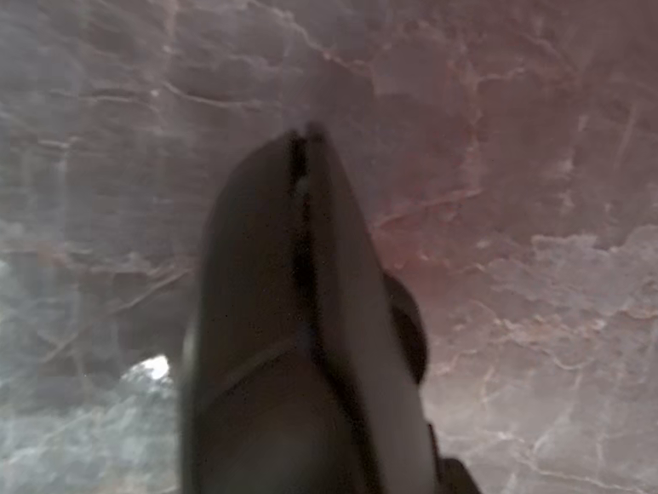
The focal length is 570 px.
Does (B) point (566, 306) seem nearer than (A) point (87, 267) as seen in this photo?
No

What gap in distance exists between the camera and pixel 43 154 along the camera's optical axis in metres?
0.100

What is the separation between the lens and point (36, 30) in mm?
92

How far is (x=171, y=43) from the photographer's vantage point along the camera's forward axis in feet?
0.327

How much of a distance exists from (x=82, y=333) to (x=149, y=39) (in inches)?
2.13

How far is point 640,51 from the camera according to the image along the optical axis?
0.136m

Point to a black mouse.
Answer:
(290, 376)

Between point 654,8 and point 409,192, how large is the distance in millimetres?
74

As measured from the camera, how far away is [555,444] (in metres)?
0.171

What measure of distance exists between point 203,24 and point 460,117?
5.9cm

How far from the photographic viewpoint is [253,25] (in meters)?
0.103

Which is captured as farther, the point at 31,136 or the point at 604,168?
the point at 604,168

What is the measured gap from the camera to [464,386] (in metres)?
0.152

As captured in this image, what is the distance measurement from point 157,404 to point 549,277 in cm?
9.8

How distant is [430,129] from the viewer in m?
0.124

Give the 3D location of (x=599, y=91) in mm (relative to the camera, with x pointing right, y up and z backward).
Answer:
(65, 36, -135)

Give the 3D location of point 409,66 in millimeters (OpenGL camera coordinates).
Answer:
(17, 36, -117)

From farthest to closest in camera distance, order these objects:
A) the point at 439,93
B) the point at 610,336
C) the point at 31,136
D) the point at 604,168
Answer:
the point at 610,336 → the point at 604,168 → the point at 439,93 → the point at 31,136
